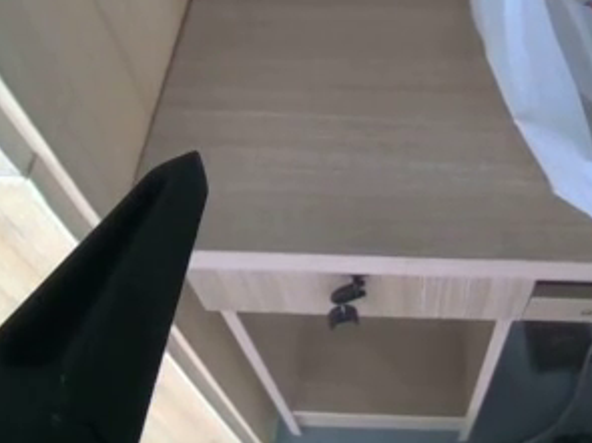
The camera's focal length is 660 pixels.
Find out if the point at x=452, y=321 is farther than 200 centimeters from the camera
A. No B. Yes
A. No
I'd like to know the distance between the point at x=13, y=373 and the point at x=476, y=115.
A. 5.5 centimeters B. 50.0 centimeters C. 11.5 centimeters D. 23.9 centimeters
B. 50.0 centimeters
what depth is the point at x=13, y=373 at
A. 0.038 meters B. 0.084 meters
B. 0.084 meters
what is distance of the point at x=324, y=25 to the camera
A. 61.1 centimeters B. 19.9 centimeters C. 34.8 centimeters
A. 61.1 centimeters
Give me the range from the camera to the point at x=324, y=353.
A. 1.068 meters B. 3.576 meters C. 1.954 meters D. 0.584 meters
A. 1.068 meters
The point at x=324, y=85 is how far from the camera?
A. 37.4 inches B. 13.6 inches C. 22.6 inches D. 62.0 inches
C. 22.6 inches
